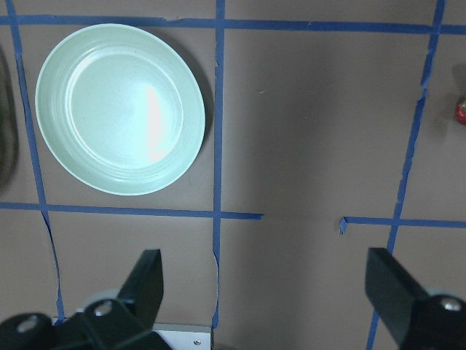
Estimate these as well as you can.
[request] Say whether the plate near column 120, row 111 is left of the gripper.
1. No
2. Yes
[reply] 2. Yes
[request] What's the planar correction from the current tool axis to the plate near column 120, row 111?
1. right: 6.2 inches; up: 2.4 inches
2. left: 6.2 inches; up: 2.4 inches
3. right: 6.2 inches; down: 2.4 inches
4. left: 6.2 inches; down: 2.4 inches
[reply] 2. left: 6.2 inches; up: 2.4 inches
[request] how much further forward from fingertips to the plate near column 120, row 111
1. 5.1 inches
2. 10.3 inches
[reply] 2. 10.3 inches
